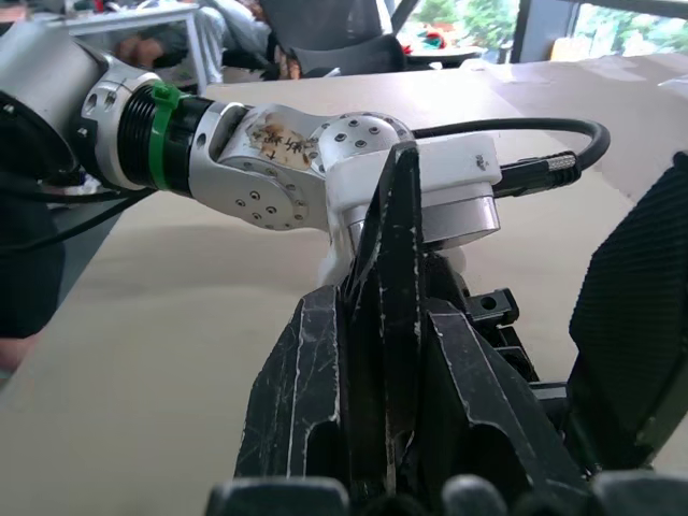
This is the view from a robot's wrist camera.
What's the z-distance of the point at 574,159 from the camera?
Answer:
The depth is 13.1 centimeters.
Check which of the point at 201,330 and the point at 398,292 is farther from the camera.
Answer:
The point at 201,330 is the more distant one.
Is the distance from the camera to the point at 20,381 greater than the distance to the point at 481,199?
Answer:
Yes.
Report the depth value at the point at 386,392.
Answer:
The camera is 7.2 centimeters from the point at 386,392.
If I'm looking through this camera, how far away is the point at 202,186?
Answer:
I'd estimate 22.2 centimeters.
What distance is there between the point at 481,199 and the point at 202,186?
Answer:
Roughly 15.7 centimeters in a straight line.
